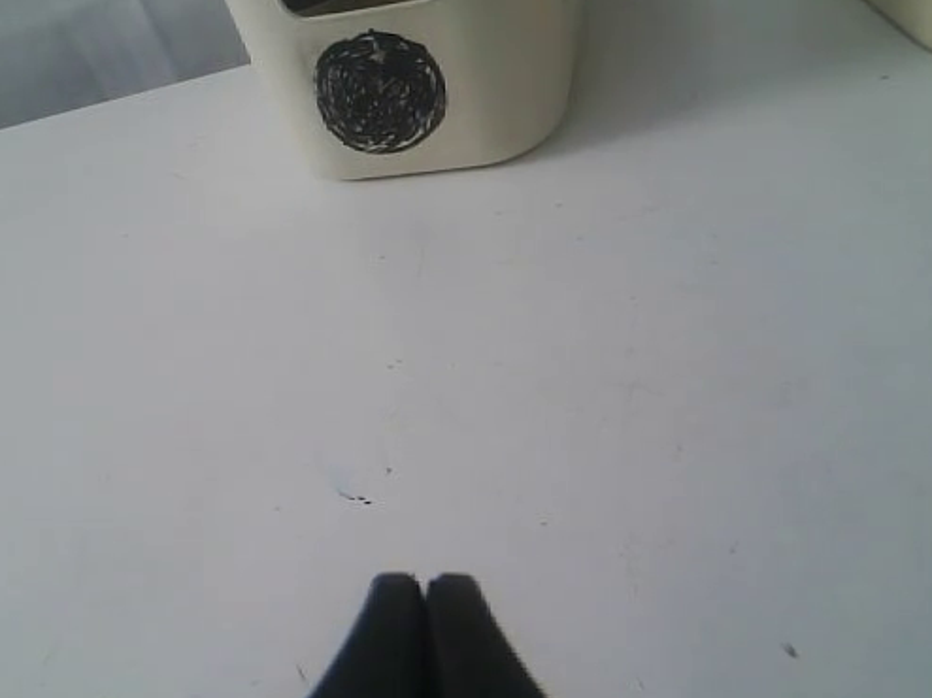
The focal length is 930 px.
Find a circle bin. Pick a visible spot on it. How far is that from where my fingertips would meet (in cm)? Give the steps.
Where the fingertips would meet: pixel (424, 641), depth ≈ 12.0 cm
Circle bin: pixel (397, 78), depth ≈ 45.0 cm
Forward = object depth - fingertip depth = 45.0 - 12.0 = 33.0 cm
Right of the fingertips ≈ -0.9 cm
Down from the fingertips ≈ -18.4 cm
Straight-line distance = √(forward² + right² + down²) = √(33.0² + (-0.9)² + (-18.4)²) = 37.8 cm
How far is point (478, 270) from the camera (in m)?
0.418
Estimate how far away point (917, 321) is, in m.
0.330
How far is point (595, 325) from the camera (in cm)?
36.9
